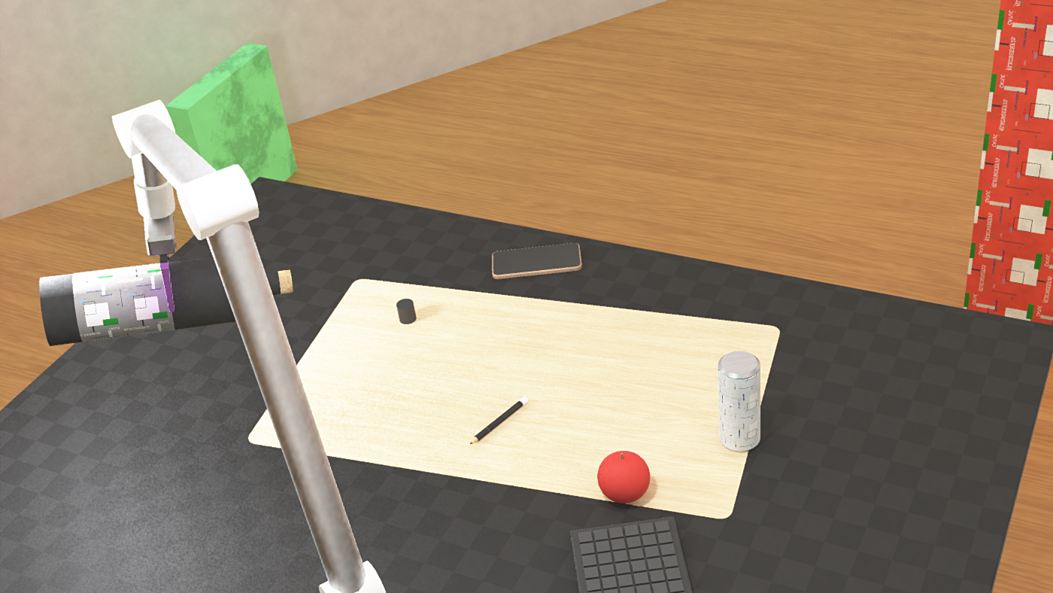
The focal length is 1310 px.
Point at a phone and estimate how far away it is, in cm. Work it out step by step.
Location: (536, 260)
Edge pixels: (492, 265), (580, 256)
Size in pixels = sqrt((580 - 492)^2 + (265 - 256)^2) = 88 px
Actual size ≈ 14.1 cm
Distance from the camera = focal length * actual size / size in pixels = 1310 * 14.1 / 88 = 209.9 cm
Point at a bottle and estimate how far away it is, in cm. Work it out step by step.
Location: (138, 300)
Edge pixels: (132, 266), (140, 334)
Size in pixels = sqrt((140 - 132)^2 + (334 - 266)^2) = 68 px
Actual size ≈ 8.6 cm
Distance from the camera = focal length * actual size / size in pixels = 1310 * 8.6 / 68 = 165.7 cm
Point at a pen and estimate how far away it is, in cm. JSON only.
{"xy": [499, 420], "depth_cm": 180.0}
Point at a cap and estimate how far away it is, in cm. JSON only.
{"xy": [406, 311], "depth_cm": 199.0}
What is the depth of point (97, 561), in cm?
168.1
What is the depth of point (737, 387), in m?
1.643
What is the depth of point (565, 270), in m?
2.067
